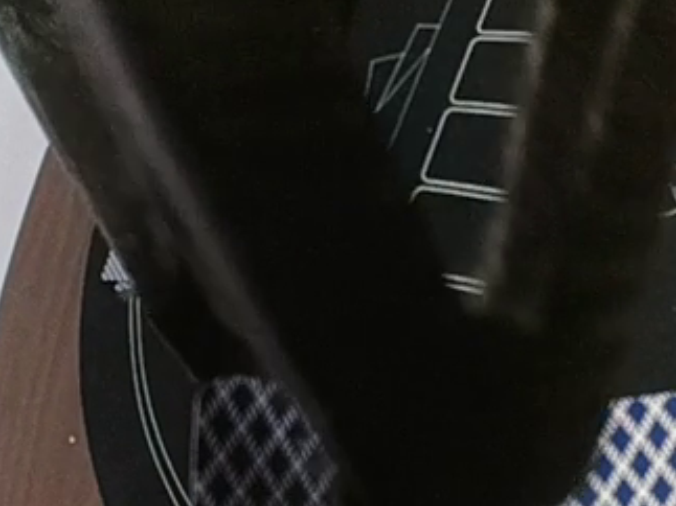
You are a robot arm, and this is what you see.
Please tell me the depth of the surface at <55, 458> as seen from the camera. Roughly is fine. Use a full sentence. The distance between the lens and the surface at <55, 458> is 36 centimeters.
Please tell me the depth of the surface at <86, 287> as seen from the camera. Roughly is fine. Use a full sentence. The distance between the lens and the surface at <86, 287> is 39 centimeters.
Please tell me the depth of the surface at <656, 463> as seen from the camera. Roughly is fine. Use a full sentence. The distance between the lens and the surface at <656, 463> is 6 centimeters.
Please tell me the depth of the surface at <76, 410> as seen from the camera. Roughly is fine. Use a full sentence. The distance between the lens and the surface at <76, 410> is 36 centimeters.
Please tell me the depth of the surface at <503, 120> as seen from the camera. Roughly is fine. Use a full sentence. The distance between the lens and the surface at <503, 120> is 26 centimeters.
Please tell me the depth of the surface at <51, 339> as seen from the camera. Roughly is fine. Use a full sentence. The distance between the lens and the surface at <51, 339> is 40 centimeters.
